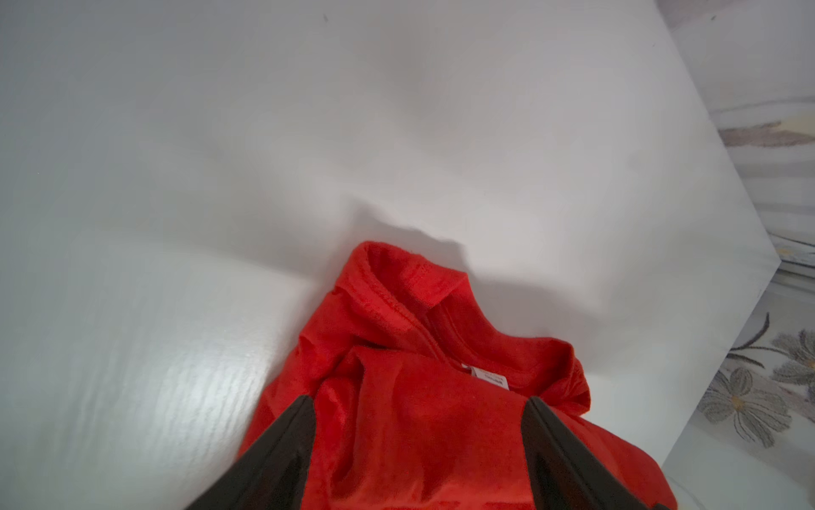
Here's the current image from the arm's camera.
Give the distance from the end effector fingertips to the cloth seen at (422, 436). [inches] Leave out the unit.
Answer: 1.1
